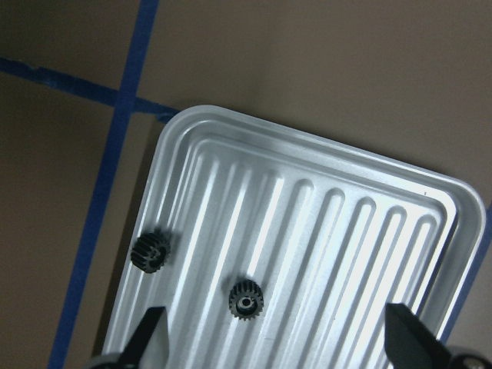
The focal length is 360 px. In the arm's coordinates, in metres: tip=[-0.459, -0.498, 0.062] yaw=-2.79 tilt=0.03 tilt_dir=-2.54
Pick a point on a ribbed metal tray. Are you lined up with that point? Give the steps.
Ribbed metal tray: pixel (342, 230)
Going straight down, the gripper lands at: (263, 264)
Offset right in the image ≈ 0.050 m
Offset up in the image ≈ 0.021 m
Image right, in the arm's axes = (cos(yaw), sin(yaw)) = (cos(-2.79), sin(-2.79)) = (-0.939, -0.344)
Image up, in the arm's axes = (-sin(yaw), cos(yaw)) = (0.344, -0.939)
Move = offset right × image right + offset up × image up = 0.050 × (-0.939, -0.344) + 0.021 × (0.344, -0.939) = (-0.040, -0.037) m
New position = tip + move = (-0.459, -0.498) + (-0.040, -0.037) = (-0.499, -0.535) m
Length of the move = √((-0.040)² + (-0.037)²) = 0.054 m
Lined up (within 0.02 m)? 0.054 ≥ 0.02, so no
